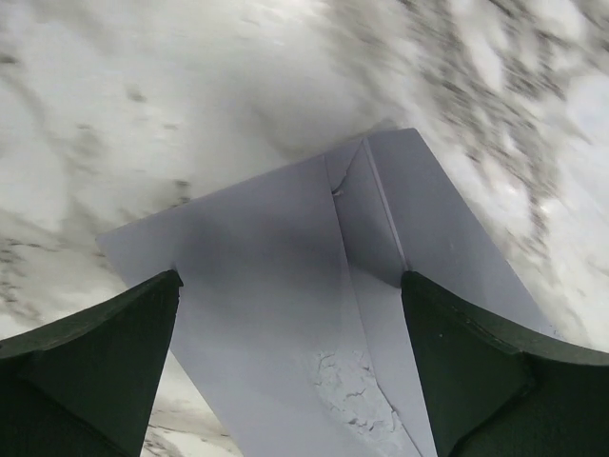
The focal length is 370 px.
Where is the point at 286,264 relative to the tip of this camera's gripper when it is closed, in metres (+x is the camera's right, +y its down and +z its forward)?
(-0.001, -0.007, -0.006)

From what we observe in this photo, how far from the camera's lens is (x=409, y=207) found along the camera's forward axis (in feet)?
0.432

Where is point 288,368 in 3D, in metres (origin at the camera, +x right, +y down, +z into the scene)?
(-0.008, 0.060, 0.165)

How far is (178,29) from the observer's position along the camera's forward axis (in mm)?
110

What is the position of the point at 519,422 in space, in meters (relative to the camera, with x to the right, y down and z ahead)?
(0.039, 0.035, 0.068)

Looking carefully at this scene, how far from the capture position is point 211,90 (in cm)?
11.7

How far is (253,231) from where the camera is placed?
137mm

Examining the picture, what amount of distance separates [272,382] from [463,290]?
93 millimetres

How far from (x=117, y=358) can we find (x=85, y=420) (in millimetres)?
17

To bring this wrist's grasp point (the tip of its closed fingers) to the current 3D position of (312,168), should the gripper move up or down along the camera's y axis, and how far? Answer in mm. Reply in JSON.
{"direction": "up", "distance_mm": 41}

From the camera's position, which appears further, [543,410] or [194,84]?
[194,84]

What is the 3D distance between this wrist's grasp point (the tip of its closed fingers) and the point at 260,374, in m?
0.050

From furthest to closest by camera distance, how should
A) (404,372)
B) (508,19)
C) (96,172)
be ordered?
(404,372) > (96,172) > (508,19)

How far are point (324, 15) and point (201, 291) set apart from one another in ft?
0.351

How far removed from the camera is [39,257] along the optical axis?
0.144 meters

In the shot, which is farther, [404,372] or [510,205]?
[404,372]

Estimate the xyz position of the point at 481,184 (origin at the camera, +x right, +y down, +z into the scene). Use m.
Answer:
(0.060, -0.017, 0.129)

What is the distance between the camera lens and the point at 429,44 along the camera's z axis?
0.111 metres

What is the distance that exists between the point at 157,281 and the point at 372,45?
10.4cm

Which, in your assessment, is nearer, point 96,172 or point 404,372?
point 96,172

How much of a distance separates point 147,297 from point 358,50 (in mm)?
100

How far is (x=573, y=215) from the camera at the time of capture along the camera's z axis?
0.440 ft

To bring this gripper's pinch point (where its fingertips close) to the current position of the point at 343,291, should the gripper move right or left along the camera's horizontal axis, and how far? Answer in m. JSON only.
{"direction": "right", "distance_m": 0.021}

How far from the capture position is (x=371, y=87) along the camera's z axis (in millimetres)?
116

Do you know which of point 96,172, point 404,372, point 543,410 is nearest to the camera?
point 543,410

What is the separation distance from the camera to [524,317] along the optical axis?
0.500 ft

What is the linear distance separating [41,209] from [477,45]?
158 mm
